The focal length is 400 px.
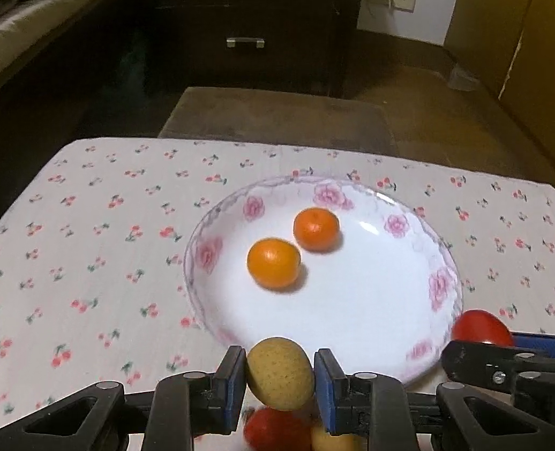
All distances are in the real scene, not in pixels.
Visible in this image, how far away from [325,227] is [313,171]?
0.335 ft

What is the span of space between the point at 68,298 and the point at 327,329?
18.6cm

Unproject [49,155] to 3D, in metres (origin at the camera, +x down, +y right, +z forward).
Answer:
(-0.110, -0.333, 0.514)

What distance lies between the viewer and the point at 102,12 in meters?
0.678

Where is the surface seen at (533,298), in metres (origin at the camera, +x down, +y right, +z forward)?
(0.058, 0.224, 0.295)

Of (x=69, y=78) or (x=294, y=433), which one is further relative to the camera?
(x=69, y=78)

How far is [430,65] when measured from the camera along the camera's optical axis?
4.581 ft

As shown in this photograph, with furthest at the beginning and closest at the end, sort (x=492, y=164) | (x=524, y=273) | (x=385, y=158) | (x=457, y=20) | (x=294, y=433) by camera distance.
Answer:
1. (x=457, y=20)
2. (x=492, y=164)
3. (x=385, y=158)
4. (x=524, y=273)
5. (x=294, y=433)

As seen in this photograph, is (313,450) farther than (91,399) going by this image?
Yes

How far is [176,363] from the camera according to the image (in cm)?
23.4

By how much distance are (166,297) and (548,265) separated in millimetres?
345

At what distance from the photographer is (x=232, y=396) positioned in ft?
0.357

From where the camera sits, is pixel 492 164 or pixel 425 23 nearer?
pixel 492 164

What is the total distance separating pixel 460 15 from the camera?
1.185m

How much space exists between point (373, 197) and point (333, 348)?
0.438ft

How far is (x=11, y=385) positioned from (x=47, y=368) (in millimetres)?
29

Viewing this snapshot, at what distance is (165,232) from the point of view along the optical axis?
0.318 metres

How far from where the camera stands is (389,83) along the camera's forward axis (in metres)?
1.259

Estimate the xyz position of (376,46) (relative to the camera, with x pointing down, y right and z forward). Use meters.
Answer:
(-0.670, 0.359, 1.352)

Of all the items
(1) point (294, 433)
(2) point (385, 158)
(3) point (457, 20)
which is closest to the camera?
(1) point (294, 433)

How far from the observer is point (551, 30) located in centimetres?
75.3

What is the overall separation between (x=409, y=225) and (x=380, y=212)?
0.087 feet

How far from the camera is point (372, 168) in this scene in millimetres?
391
